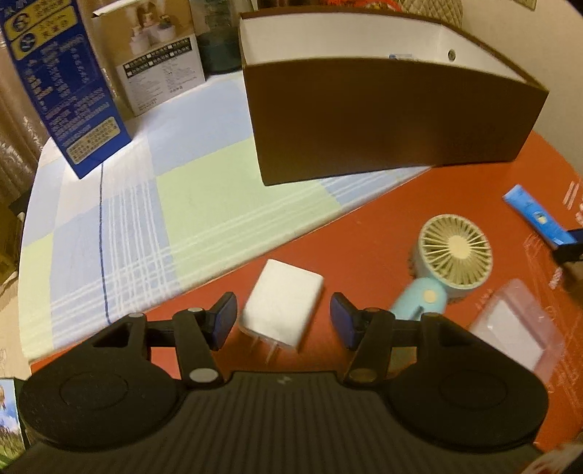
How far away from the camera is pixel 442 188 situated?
9.51 inches

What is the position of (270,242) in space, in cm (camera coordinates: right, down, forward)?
(-1.1, 0.8, 21.7)

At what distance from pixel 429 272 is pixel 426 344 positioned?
108 millimetres

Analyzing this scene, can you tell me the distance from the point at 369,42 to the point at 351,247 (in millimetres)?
349

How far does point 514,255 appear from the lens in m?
0.191

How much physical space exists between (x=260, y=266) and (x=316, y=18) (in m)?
0.355

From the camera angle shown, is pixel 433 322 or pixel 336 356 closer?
pixel 433 322

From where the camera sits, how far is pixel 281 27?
1.022 ft

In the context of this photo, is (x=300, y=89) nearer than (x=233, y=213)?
Yes

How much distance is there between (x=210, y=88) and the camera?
37.5 centimetres

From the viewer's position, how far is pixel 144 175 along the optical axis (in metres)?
0.271

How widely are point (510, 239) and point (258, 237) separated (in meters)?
0.246

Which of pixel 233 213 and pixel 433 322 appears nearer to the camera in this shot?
pixel 433 322

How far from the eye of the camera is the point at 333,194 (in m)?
0.240

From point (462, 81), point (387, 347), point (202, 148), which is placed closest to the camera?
point (387, 347)

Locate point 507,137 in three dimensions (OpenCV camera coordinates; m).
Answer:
(0.260, -0.110, 0.223)

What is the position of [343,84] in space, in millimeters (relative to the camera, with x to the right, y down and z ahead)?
(42, -105, 170)

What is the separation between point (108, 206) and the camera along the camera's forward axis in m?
0.249

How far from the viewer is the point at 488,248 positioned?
0.537 feet

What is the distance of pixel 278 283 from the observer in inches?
6.78

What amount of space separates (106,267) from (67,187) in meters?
0.168

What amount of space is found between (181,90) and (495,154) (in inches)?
18.11

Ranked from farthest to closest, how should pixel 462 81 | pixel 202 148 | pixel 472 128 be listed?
pixel 202 148
pixel 472 128
pixel 462 81
